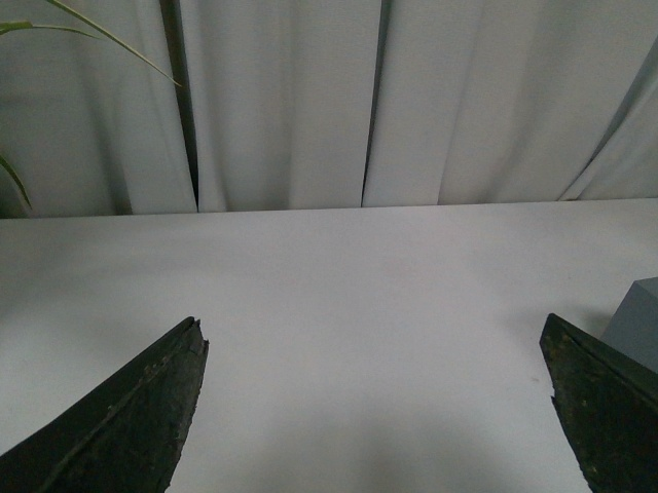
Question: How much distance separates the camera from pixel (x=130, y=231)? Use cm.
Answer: 48.8

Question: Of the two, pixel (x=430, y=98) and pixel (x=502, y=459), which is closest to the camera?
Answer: pixel (x=502, y=459)

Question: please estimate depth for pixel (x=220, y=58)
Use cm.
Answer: 41.9

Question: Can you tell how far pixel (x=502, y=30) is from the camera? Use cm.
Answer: 42.9

